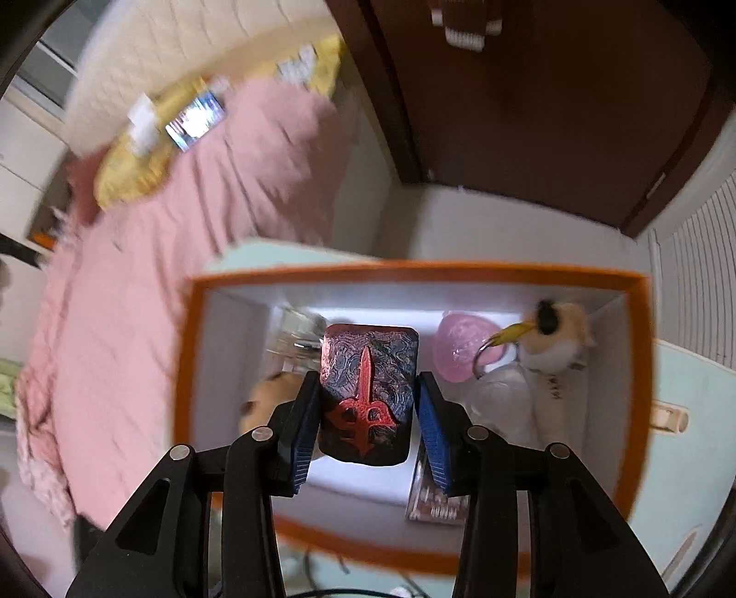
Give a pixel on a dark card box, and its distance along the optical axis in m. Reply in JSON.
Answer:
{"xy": [368, 391], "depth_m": 0.099}

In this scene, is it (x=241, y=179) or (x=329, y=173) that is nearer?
(x=241, y=179)

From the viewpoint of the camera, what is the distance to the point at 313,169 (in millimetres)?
417

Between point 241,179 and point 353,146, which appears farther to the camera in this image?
point 353,146

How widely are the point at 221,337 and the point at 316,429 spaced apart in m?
0.11

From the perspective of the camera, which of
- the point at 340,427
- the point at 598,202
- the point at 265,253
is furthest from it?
the point at 598,202

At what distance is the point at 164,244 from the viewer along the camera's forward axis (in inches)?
16.20

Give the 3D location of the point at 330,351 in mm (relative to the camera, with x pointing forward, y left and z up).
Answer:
(103, 13, -16)

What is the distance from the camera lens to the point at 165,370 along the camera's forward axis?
0.34 meters

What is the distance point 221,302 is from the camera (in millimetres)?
162

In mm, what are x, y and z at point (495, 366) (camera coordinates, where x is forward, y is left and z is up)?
(133, -66, -29)

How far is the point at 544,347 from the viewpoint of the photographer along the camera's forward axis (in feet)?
0.35

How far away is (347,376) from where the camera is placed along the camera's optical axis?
0.329 ft

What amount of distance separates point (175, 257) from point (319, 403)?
1.401ft

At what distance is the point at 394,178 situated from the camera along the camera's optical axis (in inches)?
32.32

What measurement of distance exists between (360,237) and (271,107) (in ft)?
1.30

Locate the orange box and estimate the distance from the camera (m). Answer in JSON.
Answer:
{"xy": [414, 272], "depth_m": 0.114}

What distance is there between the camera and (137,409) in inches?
14.05

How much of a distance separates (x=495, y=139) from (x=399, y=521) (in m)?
0.71
